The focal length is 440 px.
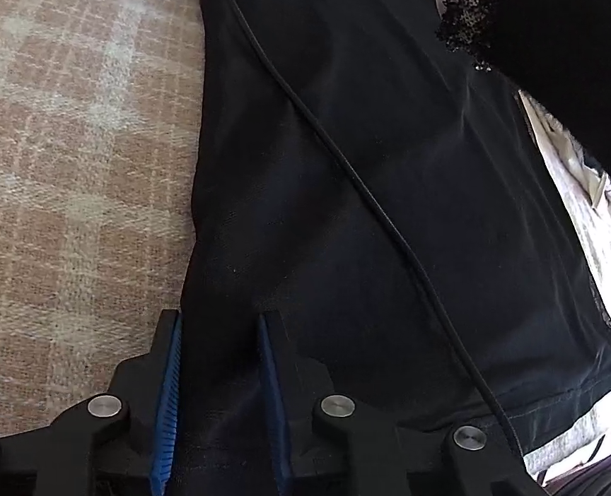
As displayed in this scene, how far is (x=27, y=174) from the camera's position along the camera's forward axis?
0.116 metres

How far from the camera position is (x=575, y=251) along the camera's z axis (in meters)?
0.353

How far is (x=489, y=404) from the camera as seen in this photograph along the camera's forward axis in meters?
0.186

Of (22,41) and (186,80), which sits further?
(186,80)

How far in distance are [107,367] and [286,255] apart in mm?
70

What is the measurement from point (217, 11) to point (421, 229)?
0.153 meters

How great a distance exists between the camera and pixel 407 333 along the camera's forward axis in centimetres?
17.5

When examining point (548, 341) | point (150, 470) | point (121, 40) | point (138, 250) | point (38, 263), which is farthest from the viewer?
point (548, 341)

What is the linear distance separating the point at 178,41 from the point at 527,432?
0.900ft

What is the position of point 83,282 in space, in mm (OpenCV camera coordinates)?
(-64, 11, 115)

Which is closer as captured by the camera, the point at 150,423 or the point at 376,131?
the point at 150,423

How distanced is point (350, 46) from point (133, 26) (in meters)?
0.142

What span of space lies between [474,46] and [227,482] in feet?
0.674

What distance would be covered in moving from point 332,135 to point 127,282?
0.119 metres

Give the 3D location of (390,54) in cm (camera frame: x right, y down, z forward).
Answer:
(6.7, -13.8, 29.0)

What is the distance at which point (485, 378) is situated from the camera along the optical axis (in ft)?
0.636

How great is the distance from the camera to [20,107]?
0.123 meters

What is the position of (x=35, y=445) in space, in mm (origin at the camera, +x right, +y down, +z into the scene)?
(-46, 37, 61)

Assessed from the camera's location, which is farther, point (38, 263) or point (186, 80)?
point (186, 80)

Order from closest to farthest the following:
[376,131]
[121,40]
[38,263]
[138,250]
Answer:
[38,263], [138,250], [121,40], [376,131]

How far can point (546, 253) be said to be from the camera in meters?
0.309

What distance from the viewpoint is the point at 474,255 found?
232mm

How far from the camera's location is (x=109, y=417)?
70 millimetres
